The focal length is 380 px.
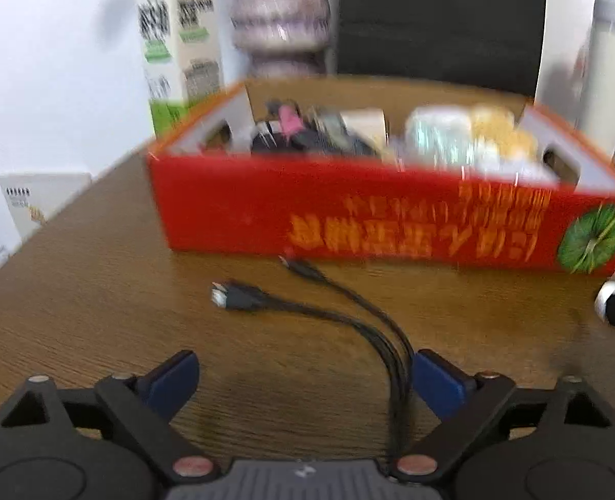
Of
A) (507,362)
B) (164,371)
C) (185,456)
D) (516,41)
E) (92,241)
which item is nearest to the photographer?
(185,456)

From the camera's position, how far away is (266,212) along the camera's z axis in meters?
0.217

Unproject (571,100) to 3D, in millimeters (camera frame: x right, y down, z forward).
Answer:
(414, -237, 462)

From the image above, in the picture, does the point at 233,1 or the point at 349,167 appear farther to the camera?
the point at 233,1

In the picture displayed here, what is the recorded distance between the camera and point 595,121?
1.148 feet

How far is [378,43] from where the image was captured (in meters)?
0.407

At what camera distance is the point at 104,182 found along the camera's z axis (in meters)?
0.352

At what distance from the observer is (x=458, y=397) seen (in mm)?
103

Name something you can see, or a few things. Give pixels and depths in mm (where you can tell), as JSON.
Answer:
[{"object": "red cardboard box", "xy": [393, 225], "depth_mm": 212}, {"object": "black multi-head cable", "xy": [244, 296]}]

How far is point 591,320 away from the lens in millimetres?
187

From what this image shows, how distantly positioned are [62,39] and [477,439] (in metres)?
0.884

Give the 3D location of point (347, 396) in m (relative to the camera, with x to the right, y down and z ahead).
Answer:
(0.018, 0.065, 0.161)

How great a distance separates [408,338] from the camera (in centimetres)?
18.6

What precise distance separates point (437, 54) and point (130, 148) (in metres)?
0.602

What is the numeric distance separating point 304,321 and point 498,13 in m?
0.414

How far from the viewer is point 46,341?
18.2cm

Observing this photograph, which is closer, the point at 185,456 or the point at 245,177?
the point at 185,456

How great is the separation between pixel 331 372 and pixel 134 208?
0.224 meters
